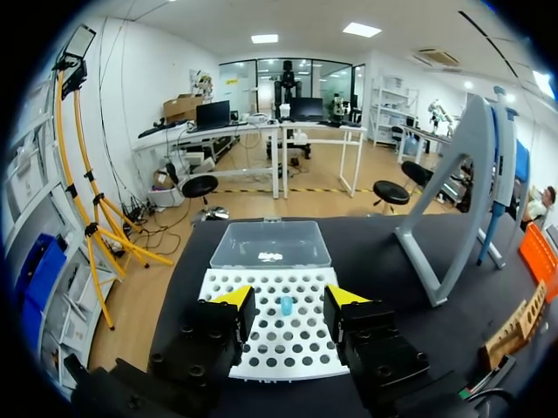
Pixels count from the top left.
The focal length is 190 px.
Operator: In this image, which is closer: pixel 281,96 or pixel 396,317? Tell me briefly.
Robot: Pixel 396,317.
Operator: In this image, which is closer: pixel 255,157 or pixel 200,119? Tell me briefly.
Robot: Pixel 200,119.
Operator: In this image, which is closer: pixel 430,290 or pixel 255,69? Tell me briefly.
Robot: Pixel 430,290.
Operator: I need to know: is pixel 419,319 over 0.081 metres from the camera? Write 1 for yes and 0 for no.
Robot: 1
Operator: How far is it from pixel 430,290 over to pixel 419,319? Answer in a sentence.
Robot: It comes to 0.05 metres.
